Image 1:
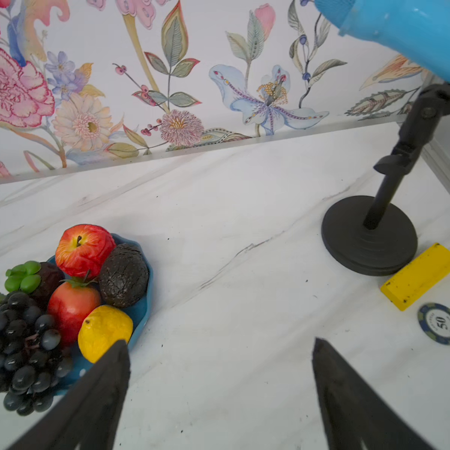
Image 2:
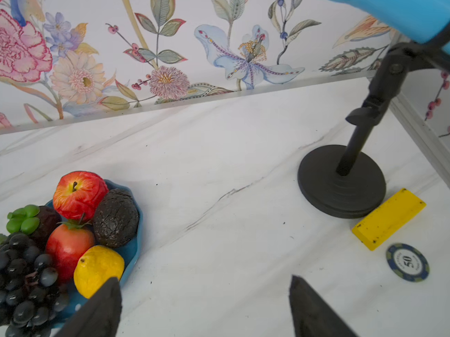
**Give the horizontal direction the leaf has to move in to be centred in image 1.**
right

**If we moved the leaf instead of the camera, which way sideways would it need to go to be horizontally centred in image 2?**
right

